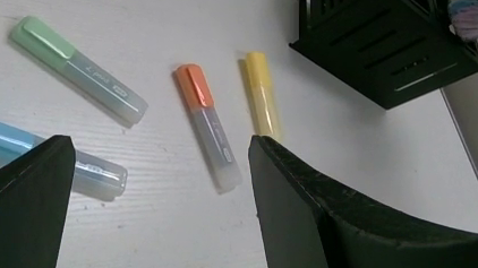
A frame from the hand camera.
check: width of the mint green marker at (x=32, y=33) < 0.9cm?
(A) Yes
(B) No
B
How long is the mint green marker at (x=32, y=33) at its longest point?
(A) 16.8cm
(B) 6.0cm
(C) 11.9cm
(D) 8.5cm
C
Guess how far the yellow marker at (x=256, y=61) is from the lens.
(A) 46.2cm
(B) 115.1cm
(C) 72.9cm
A
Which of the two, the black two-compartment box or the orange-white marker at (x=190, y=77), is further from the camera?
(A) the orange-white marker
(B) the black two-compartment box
B
